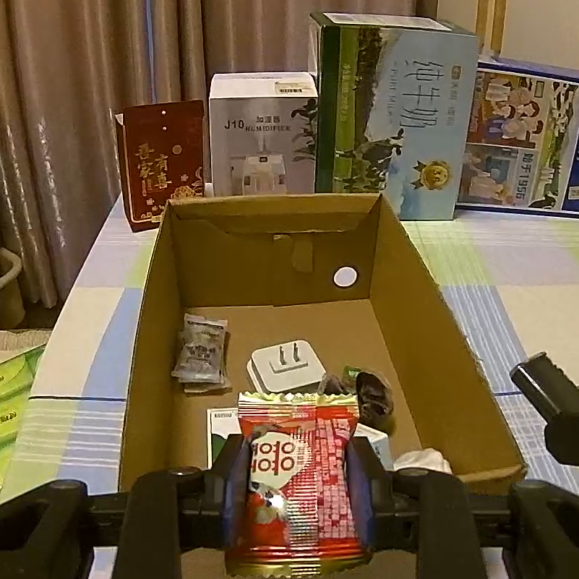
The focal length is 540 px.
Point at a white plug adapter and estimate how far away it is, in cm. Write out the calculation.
Position in the image: (288, 369)
Opposite edges: (246, 367), (323, 366)
Apparent size = √((323 - 246)² + (367 - 366)²) = 77 px
True size ≈ 6.8 cm
Distance = focal length · true size / apparent size = 540 · 6.8 / 77 = 47.7 cm
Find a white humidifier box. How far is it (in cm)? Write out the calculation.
Position in the image: (261, 132)
Opposite edges: (209, 134), (315, 133)
Apparent size = √((315 - 209)² + (134 - 133)²) = 106 px
True size ≈ 13.2 cm
Distance = focal length · true size / apparent size = 540 · 13.2 / 106 = 67.2 cm
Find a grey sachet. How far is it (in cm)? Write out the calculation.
Position in the image: (201, 345)
Opposite edges: (180, 347), (223, 356)
Apparent size = √((223 - 180)² + (356 - 347)²) = 44 px
True size ≈ 4.1 cm
Distance = focal length · true size / apparent size = 540 · 4.1 / 44 = 50.3 cm
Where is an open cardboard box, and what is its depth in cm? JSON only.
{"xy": [391, 262], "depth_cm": 49.8}
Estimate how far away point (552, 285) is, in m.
0.632
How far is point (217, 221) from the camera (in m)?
0.517
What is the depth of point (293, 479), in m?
0.146
